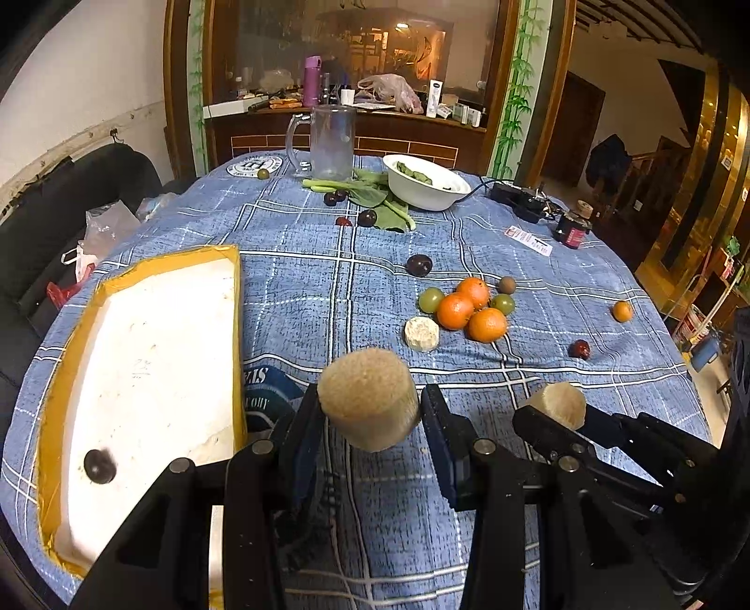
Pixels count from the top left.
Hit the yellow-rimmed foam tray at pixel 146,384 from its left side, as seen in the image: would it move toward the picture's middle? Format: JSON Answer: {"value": "yes"}
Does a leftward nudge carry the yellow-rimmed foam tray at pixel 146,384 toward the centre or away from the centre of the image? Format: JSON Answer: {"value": "away from the centre"}
